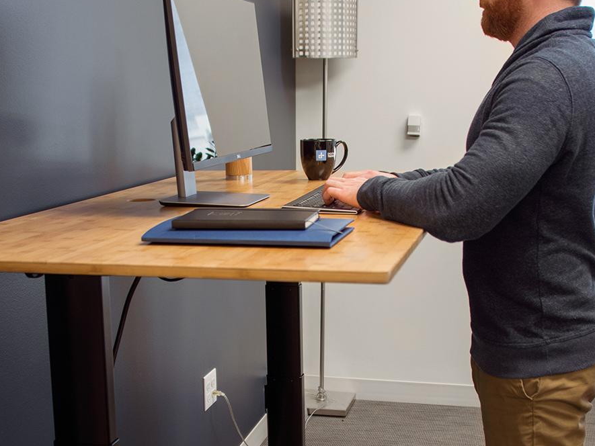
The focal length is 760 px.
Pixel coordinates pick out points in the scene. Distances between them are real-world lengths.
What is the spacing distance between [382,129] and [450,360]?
1.10 m

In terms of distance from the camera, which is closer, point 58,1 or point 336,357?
point 58,1

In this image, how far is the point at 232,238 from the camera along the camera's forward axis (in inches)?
43.1

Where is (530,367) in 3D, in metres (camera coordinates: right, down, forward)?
(0.42, 0.26, 1.44)

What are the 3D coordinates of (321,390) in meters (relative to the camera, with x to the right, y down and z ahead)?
(0.10, 0.77, 3.51)

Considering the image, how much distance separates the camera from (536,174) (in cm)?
127

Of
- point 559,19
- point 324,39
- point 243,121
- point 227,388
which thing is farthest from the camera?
point 324,39

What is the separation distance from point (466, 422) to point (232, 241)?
2.52 meters

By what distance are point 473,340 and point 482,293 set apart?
0.47 feet

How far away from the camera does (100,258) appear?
1.00 metres

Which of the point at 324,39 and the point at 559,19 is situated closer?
the point at 559,19

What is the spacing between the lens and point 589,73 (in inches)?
52.5

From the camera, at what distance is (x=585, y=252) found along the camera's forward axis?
1.44 metres

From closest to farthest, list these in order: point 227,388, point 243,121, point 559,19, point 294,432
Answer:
1. point 559,19
2. point 243,121
3. point 294,432
4. point 227,388

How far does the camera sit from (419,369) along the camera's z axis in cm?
362

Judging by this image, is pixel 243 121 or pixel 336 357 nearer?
pixel 243 121

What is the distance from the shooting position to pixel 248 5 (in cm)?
193

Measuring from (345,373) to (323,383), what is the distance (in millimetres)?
120

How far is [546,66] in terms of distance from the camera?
4.29 feet

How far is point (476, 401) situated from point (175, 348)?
180 centimetres

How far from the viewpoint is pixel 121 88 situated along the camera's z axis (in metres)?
1.94

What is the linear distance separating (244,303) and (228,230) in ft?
5.87

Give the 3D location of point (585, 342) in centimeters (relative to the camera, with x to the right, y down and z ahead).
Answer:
(52, 22, 145)
